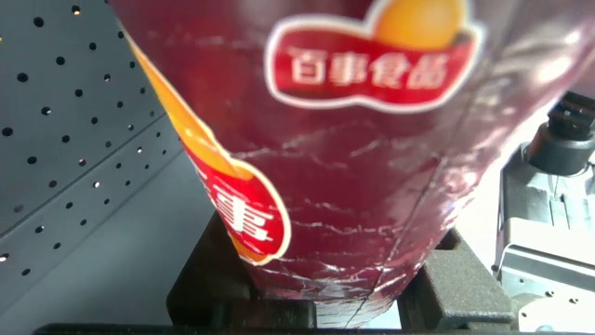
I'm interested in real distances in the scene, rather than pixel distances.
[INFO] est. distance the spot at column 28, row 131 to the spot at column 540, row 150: 64.7 centimetres.
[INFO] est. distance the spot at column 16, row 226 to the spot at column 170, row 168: 13.1 centimetres.
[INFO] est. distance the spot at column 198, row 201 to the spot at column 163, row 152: 6.1 centimetres.
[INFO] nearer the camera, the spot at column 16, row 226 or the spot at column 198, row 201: The spot at column 16, row 226.
